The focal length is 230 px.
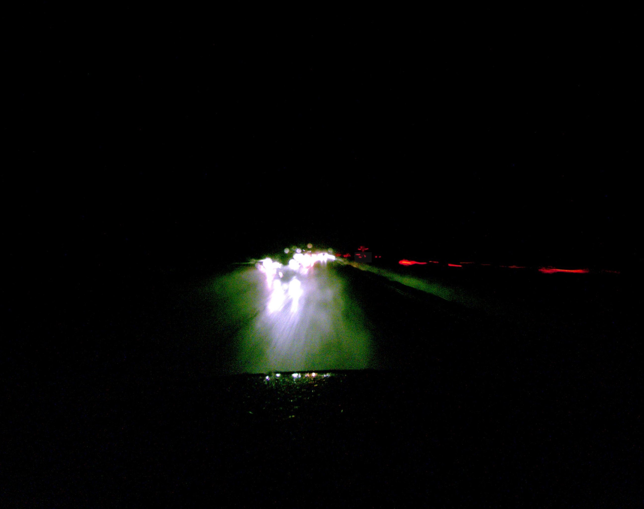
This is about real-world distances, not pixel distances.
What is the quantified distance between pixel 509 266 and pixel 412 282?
16124mm

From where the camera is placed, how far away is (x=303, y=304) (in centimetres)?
769

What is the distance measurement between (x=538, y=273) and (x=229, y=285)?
21046 millimetres

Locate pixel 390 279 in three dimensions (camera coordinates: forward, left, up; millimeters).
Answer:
(10459, -3132, -1059)

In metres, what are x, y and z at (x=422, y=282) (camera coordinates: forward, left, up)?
(8.06, -3.53, -0.91)

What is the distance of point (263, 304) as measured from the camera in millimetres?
7910

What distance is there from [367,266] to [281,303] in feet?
31.3

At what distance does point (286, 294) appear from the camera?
988 centimetres

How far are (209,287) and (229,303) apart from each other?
5468 millimetres

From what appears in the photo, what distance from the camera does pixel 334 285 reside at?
39.7 ft

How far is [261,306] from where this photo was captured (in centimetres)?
776

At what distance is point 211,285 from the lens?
1380cm

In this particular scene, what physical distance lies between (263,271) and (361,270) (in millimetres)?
11132

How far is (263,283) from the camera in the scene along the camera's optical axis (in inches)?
564

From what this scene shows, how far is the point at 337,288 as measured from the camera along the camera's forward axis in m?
11.1

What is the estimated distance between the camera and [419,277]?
7.80m

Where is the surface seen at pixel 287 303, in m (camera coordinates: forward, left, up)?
(7.97, 1.28, -1.64)

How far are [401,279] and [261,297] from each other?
5.77 metres
